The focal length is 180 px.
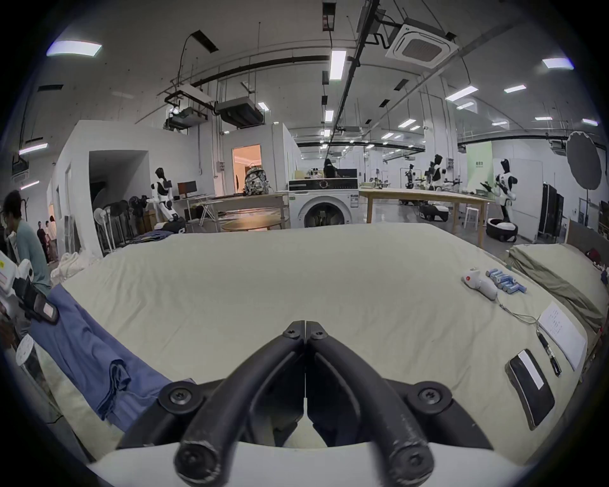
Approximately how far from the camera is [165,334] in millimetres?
268

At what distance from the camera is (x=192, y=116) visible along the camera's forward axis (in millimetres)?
3880

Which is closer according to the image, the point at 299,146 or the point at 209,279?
the point at 209,279

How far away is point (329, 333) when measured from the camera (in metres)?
0.296

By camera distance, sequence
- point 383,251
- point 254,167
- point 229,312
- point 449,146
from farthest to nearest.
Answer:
point 449,146 → point 254,167 → point 383,251 → point 229,312

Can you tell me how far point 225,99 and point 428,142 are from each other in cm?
730.6

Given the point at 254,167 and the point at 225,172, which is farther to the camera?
the point at 225,172

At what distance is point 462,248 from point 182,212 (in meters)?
6.274

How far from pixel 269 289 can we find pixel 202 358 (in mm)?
235

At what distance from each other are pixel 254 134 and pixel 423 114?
626.9 centimetres

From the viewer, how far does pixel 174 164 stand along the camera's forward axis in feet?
14.079

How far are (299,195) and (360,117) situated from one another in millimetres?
8718

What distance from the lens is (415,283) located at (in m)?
0.406

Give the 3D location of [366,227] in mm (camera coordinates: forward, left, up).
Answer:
(941, -339, 87)

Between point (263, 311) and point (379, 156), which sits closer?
point (263, 311)

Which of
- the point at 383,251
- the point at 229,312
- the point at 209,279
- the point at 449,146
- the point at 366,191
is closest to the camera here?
the point at 229,312

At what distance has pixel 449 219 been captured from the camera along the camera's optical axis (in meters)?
3.402

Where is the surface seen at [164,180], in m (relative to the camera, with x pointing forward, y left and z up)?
(2.881, 2.939, 1.325)

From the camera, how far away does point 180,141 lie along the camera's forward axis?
438.0cm

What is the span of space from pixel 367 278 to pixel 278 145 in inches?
251.52

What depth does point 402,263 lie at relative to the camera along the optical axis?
1.689 feet

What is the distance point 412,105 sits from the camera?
5.189 meters

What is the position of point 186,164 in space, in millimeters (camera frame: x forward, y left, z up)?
(4782, 3928, 2614)
